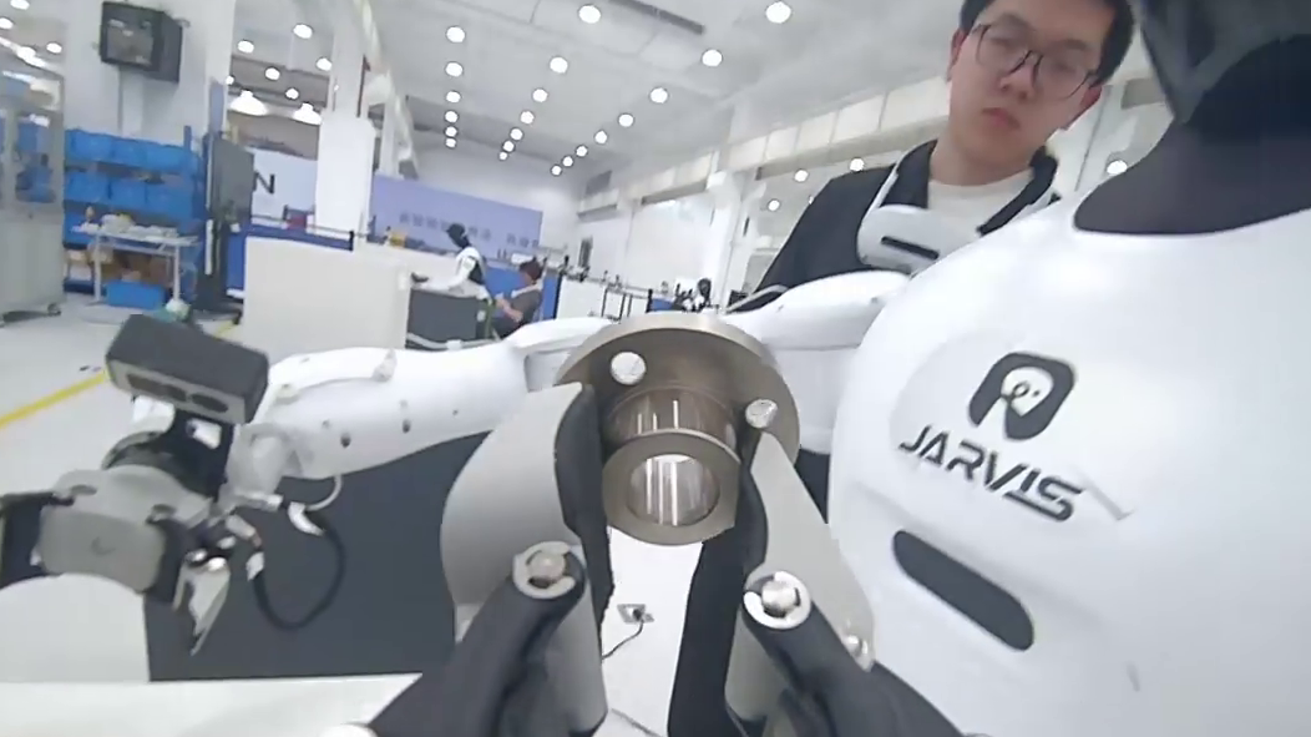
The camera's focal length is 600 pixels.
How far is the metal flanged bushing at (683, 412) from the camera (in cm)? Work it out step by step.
Actual size: about 4.9 cm
Endpoints: (649, 314), (725, 529)
Size in pixels = sqrt((725 - 649)^2 + (529 - 314)^2) = 228 px
Depth = focal length * actual size / size in pixels = 600 * 4.9 / 228 = 12.9 cm
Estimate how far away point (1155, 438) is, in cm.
17.2
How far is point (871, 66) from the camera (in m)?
6.22
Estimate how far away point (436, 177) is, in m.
6.93
